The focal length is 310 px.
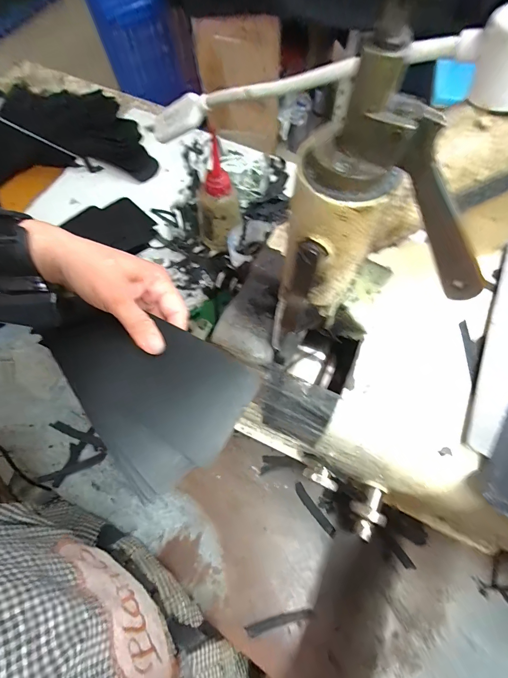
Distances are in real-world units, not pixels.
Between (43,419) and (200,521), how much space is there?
23.6cm

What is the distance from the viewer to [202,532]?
0.35m

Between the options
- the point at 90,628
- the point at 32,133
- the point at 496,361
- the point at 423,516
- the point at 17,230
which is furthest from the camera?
the point at 32,133

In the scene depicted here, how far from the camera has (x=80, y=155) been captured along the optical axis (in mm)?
602

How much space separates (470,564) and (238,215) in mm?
496

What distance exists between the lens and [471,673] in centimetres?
29.9

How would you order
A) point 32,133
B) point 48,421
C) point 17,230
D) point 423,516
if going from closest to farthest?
point 17,230 → point 423,516 → point 48,421 → point 32,133

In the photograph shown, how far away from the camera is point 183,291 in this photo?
46.7 centimetres

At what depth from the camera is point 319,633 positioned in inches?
12.43

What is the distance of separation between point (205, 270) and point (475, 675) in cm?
54.0

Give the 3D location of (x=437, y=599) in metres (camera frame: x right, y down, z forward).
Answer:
(0.189, 0.268, 0.322)

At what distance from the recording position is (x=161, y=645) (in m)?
0.23

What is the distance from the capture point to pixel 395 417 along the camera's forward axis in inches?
10.38

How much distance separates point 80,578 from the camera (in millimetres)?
202

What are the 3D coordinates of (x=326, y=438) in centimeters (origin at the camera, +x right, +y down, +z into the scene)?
(6.4, 8.8, 27.7)

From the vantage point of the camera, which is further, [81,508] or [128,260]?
[81,508]

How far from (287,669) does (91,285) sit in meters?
0.40

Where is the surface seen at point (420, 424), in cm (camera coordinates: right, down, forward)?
(13.8, 7.1, 25.9)

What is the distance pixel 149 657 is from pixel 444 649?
290 millimetres

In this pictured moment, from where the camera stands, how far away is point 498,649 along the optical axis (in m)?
0.30

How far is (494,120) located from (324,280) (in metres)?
0.12

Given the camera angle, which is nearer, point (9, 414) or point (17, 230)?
point (17, 230)

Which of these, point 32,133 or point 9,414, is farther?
point 32,133
